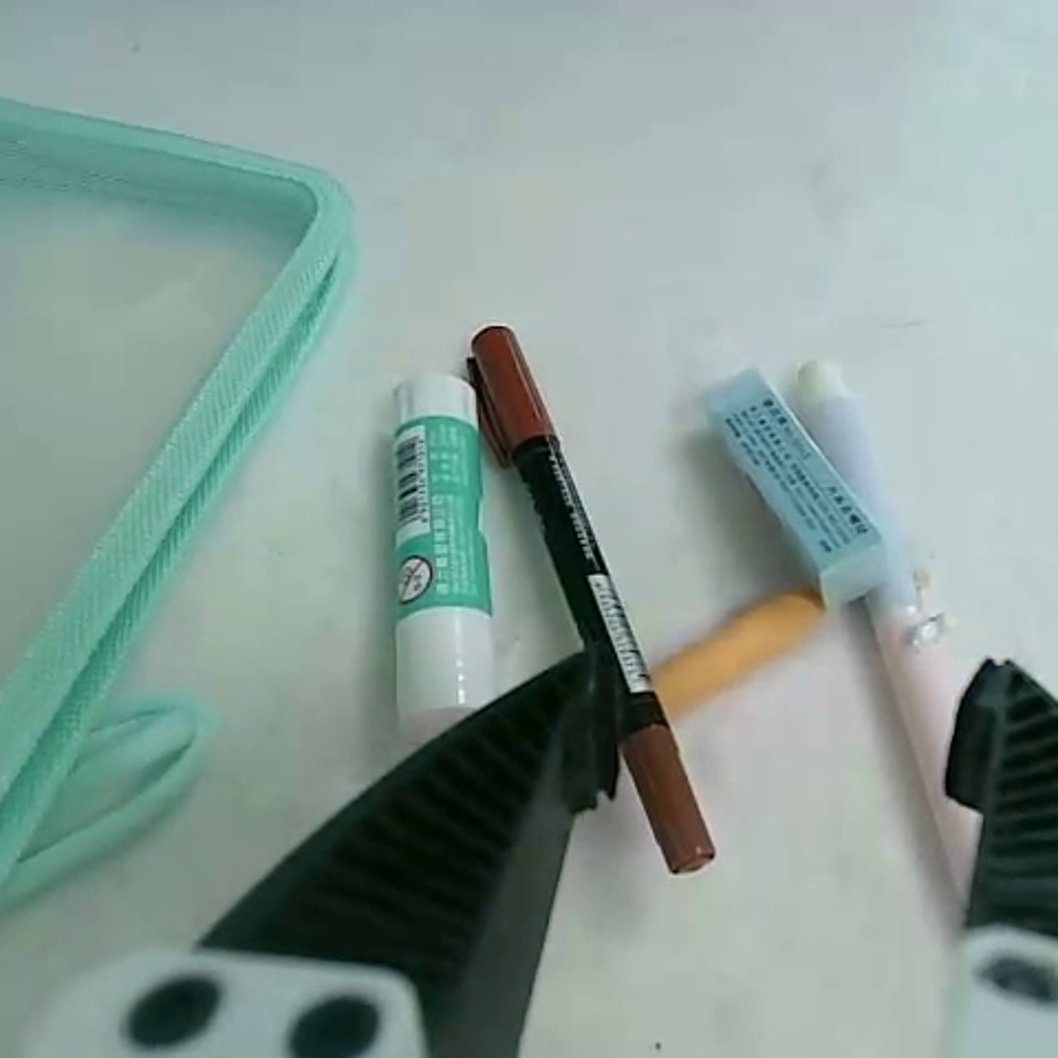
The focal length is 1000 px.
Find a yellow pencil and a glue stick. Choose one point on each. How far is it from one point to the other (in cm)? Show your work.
Yellow pencil: at (741, 644), depth ≈ 19.5 cm
Glue stick: at (437, 549), depth ≈ 19.5 cm
Difference in the image plane ≈ 6.2 cm
Depth difference = 19.5 - 19.5 = 0.0 cm
Straight-line distance = √(difference in the image plane² + depth difference²) = √(6.2² + 0.0²) = 6.2 cm
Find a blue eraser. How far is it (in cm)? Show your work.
Pixel: (796, 483)
Edge pixels: (732, 380), (871, 590)
Apparent size = √((871 - 732)² + (590 - 380)²) = 252 px
True size ≈ 5.5 cm
Depth = focal length × true size / apparent size = 1000 × 5.5 / 252 = 21.8 cm
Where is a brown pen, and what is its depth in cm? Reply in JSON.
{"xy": [589, 583], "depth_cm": 19.4}
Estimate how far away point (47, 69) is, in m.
0.294
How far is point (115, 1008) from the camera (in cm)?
7.1
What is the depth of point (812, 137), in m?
0.274
